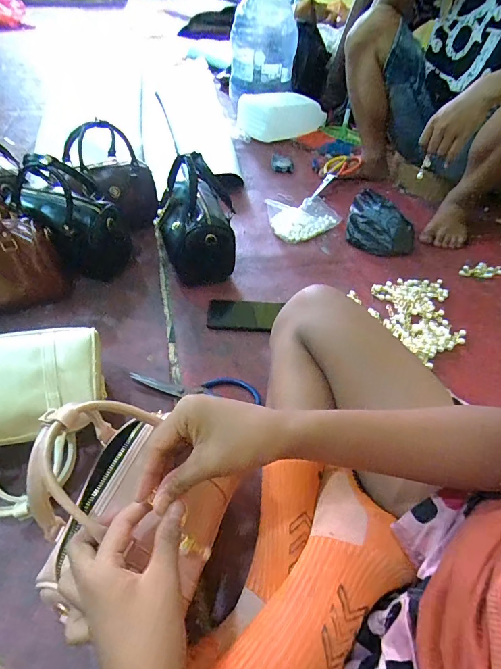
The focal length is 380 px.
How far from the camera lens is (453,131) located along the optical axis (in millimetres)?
756

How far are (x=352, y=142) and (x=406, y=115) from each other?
0.318 meters

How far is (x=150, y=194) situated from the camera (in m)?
0.951

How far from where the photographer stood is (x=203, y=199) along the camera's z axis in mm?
825

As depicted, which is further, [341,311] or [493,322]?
[493,322]

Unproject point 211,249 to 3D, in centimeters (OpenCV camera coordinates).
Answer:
(-8.2, -17.7, 78.9)

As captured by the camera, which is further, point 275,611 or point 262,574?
point 262,574

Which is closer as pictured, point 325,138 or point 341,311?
point 341,311

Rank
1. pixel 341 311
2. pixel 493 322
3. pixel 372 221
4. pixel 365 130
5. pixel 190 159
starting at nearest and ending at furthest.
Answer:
pixel 341 311, pixel 190 159, pixel 493 322, pixel 372 221, pixel 365 130

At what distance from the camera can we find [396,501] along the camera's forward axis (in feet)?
1.399

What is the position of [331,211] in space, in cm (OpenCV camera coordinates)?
(23.0, -35.1, 108.7)

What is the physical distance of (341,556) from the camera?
0.393 meters

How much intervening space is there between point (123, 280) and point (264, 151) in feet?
3.149

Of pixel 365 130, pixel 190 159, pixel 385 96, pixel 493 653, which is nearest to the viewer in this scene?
pixel 493 653

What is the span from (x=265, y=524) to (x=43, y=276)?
0.612 m

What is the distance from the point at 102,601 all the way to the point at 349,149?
5.268 ft

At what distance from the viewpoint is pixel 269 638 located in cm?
34.5

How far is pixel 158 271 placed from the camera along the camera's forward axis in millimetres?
887

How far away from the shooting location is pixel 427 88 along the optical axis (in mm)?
1076

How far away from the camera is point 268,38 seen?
162.4 cm

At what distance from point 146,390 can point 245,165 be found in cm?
98.2

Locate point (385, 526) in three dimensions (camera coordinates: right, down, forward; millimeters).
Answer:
(149, 211, 419)

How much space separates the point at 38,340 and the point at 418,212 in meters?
1.209
